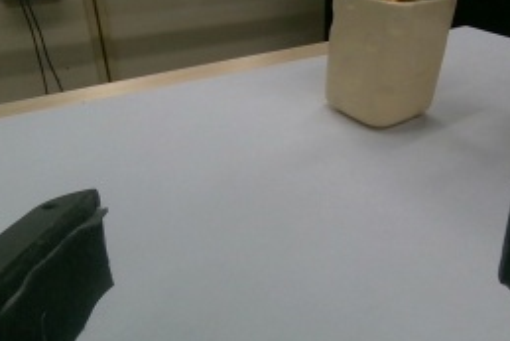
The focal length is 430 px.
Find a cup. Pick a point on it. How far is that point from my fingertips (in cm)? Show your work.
Where the fingertips would meet: pixel (296, 206), depth ~ 11.4 cm
Cup: pixel (388, 34), depth ~ 33.1 cm
Forward = object depth - fingertip depth = 33.1 - 11.4 = 21.7 cm
Right of the fingertips ~ 9.0 cm
Down from the fingertips ~ -11.9 cm
Straight-line distance = sqrt(forward**2 + right**2 + down**2) = sqrt(21.7**2 + 9.0**2 + (-11.9)**2) = 26.3 cm
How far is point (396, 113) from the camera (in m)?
0.374
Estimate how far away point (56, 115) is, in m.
0.398
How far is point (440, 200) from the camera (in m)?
0.301
